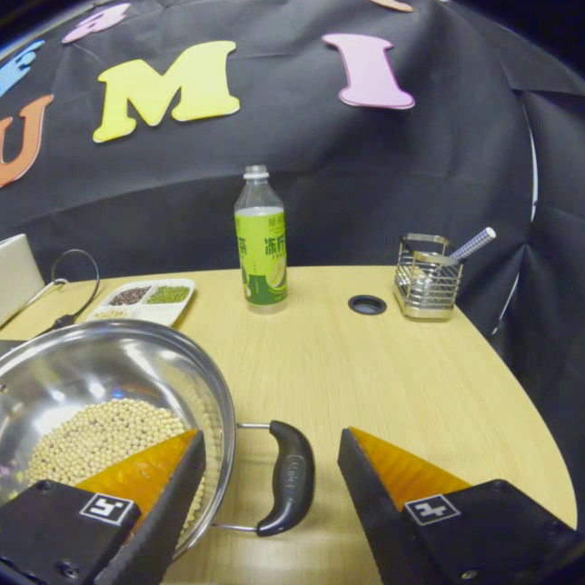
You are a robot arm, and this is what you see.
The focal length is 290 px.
Operator: What is the direct line distance between the bottle at [261, 239] and the wooden table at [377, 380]? (Unit: cm) Format: JSON
Robot: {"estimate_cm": 22.3}
Operator: Estimate the bottle's real width, not how big it looks in the image. (Unit: cm) Format: JSON
Robot: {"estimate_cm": 6.0}
Operator: The wooden table or the bottle, farther from camera? Format: JSON
Robot: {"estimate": "bottle"}
